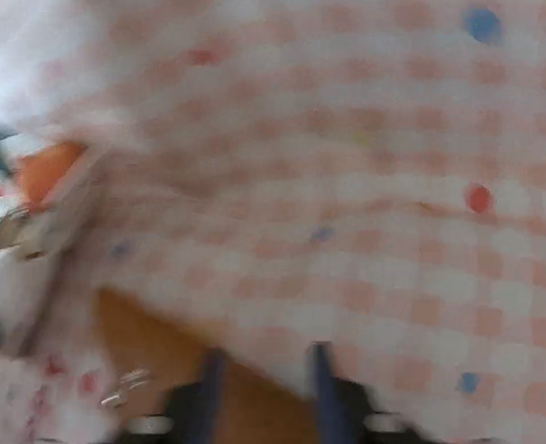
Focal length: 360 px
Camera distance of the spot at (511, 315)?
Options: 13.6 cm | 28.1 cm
13.6 cm

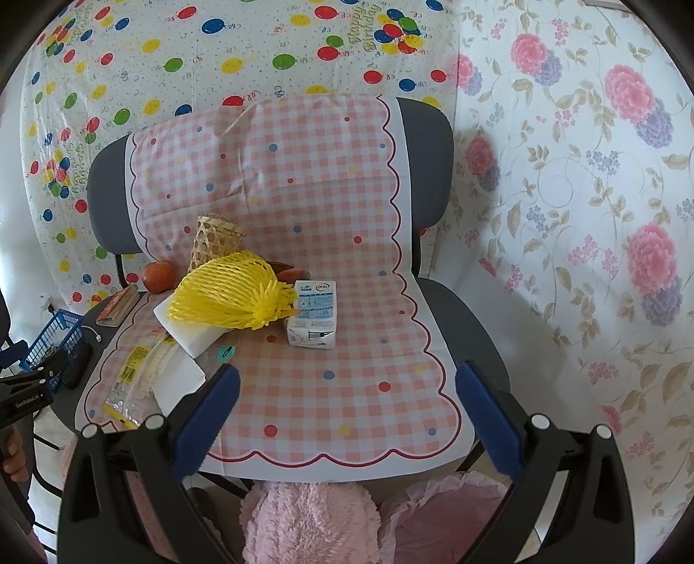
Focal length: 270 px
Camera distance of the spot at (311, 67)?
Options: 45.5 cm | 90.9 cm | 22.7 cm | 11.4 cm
45.5 cm

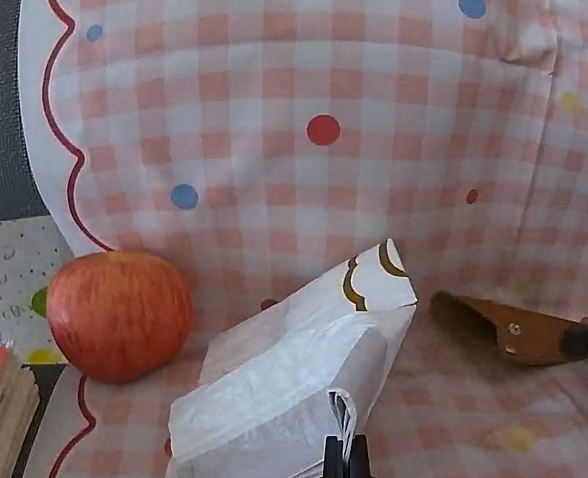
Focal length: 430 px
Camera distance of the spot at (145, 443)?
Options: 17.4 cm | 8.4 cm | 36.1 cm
17.4 cm

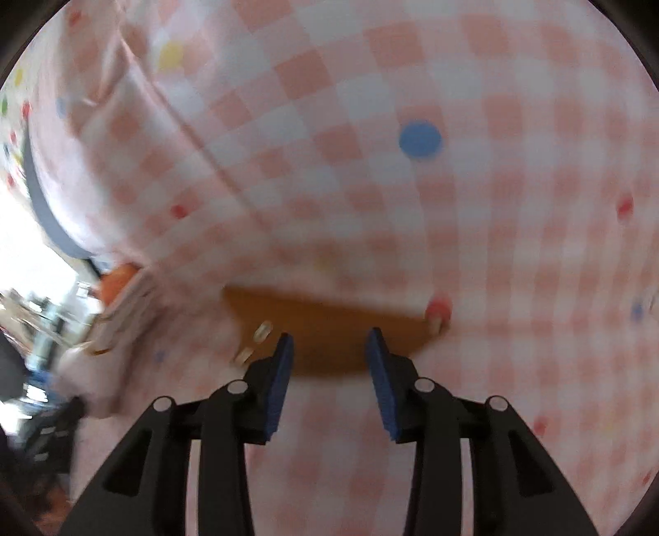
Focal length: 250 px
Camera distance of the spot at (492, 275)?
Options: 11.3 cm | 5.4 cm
11.3 cm

